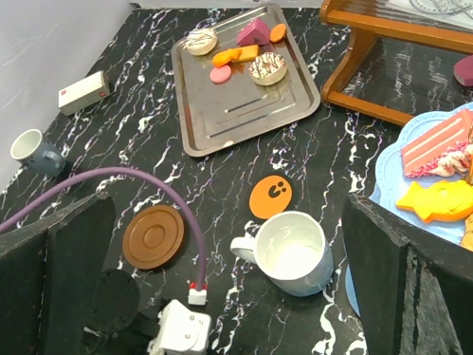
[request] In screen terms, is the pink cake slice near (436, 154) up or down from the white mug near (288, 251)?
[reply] up
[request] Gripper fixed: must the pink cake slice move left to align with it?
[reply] Yes.
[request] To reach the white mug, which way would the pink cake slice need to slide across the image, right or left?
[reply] left
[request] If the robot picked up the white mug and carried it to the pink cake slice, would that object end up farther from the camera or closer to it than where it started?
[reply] closer
